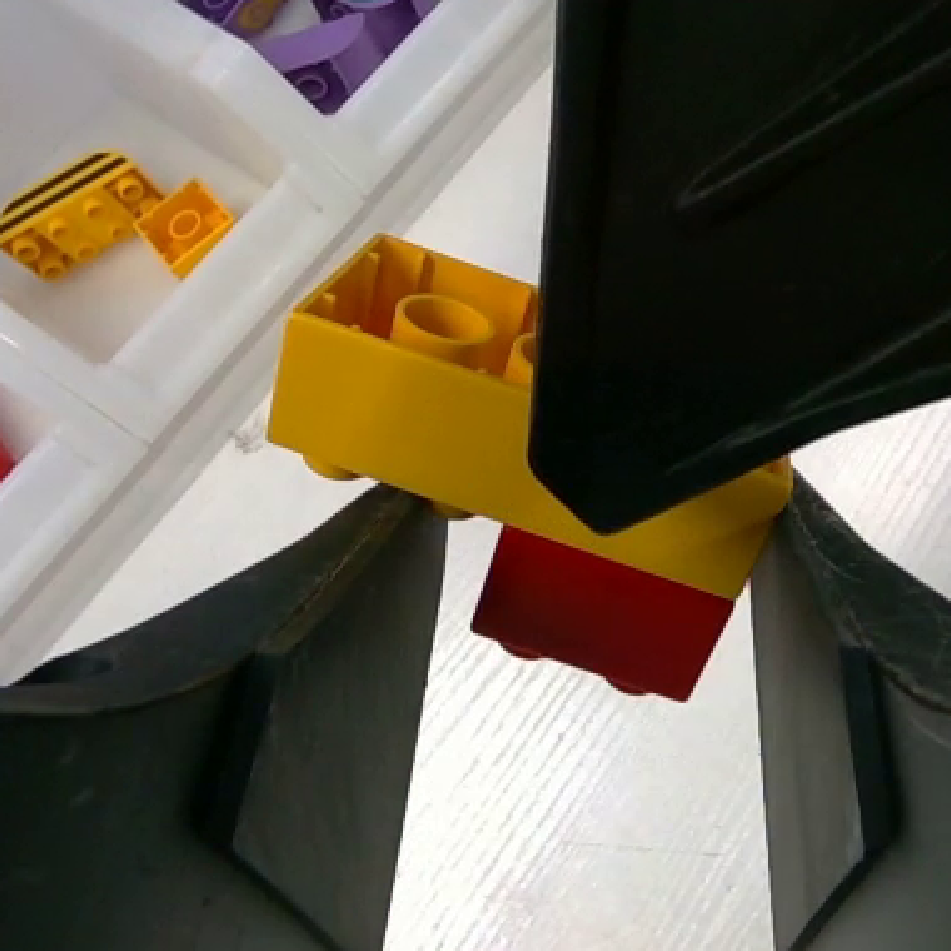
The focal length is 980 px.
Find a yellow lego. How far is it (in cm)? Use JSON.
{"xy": [421, 374], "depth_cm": 11.4}
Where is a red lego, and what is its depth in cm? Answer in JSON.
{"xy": [604, 616], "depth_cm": 12.9}
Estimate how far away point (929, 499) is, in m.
0.32
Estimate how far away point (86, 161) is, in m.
0.39
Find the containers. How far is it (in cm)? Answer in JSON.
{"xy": [208, 63], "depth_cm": 34.3}
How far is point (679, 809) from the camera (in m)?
0.30
